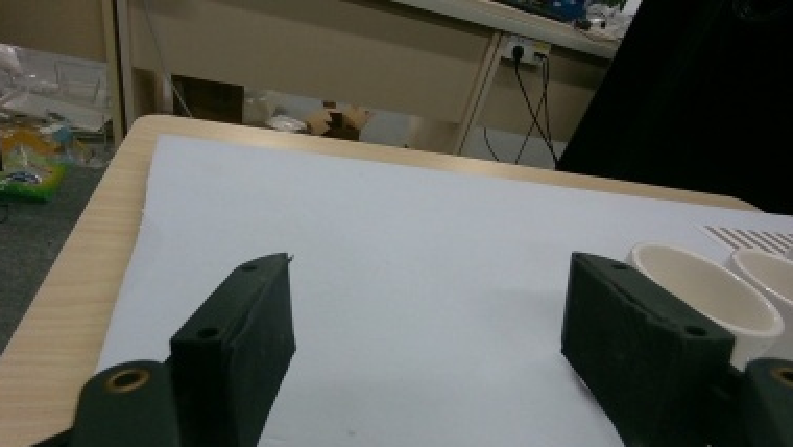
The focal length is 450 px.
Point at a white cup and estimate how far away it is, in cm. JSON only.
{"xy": [693, 276], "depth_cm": 22.1}
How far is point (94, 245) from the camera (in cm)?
25.4
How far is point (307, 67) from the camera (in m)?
1.50
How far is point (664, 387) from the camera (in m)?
0.07
